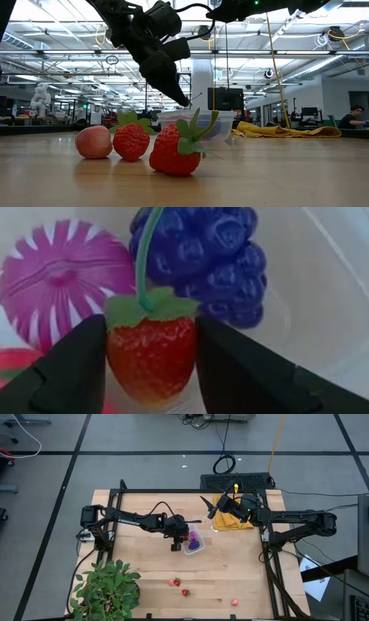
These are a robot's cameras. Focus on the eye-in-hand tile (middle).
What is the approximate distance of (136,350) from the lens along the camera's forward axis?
0.097m

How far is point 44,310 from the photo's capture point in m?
0.137

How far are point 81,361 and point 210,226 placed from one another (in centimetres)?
8.1

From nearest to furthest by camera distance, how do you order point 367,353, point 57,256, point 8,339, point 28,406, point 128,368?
1. point 28,406
2. point 128,368
3. point 57,256
4. point 8,339
5. point 367,353

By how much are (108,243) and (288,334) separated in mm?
94

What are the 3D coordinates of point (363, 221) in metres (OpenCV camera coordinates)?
(0.084, -0.043, 0.205)

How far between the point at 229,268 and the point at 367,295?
8.5cm

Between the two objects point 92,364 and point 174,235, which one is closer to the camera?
point 92,364

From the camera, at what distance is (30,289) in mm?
138

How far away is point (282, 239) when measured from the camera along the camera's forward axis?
19.9 centimetres

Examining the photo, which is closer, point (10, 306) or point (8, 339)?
point (10, 306)

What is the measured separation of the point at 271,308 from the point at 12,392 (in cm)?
14.5

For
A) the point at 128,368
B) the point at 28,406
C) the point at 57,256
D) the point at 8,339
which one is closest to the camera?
the point at 28,406

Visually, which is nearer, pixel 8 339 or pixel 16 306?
pixel 16 306

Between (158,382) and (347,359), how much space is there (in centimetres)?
11.9

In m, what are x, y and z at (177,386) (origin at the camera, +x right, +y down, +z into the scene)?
(-0.002, 0.018, 0.101)

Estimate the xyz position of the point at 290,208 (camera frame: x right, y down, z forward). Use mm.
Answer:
(51, -50, 203)

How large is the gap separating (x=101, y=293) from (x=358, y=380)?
11.9cm

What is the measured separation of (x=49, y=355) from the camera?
0.078m

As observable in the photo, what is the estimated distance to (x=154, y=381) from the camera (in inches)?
3.88

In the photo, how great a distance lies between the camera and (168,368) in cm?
9.9

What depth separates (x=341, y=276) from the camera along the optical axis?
198mm

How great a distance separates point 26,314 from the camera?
138mm
